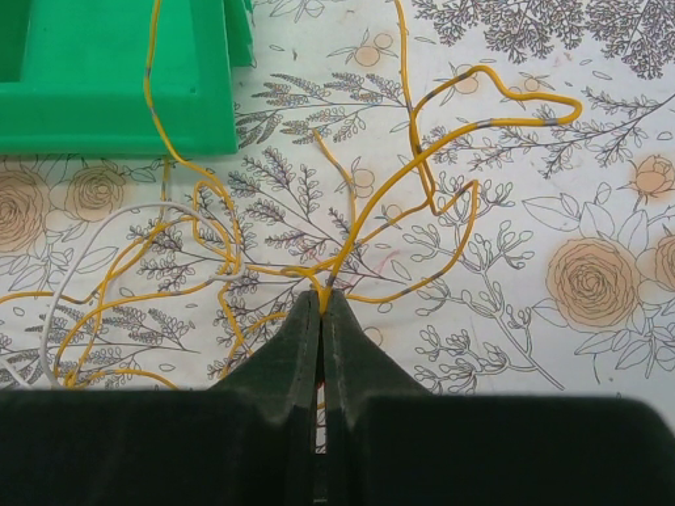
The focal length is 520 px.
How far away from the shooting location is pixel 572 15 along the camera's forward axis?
9.47 inches

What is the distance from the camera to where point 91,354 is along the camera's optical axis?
0.698 ft

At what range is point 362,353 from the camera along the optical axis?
0.10 metres

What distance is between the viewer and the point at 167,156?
0.23m

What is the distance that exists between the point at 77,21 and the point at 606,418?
278 mm

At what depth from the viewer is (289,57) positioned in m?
0.24

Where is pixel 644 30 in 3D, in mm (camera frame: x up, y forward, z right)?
(104, 239, 144)

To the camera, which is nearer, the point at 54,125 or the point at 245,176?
the point at 54,125

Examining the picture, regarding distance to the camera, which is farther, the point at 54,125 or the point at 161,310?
the point at 161,310

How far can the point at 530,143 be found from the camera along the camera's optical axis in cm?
22.9

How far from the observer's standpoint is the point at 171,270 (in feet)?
0.72

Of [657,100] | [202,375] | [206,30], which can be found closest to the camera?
[206,30]

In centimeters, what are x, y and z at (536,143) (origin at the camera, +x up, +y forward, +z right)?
(4.9, 22.9, 8.9)

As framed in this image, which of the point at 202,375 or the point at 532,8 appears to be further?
the point at 532,8

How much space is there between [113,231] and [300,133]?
93 mm

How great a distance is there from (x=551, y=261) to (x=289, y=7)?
0.17 meters

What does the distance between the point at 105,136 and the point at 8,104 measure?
0.04 meters

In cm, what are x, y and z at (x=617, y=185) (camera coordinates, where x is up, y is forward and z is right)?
(3.0, 22.6, 12.3)

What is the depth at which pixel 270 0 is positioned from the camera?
0.24 meters

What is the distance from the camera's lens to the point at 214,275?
8.58 inches

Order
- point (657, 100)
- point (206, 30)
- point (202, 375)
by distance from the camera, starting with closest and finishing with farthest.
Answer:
point (206, 30) → point (202, 375) → point (657, 100)

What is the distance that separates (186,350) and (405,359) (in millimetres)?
90

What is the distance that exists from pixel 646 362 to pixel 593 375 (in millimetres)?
23
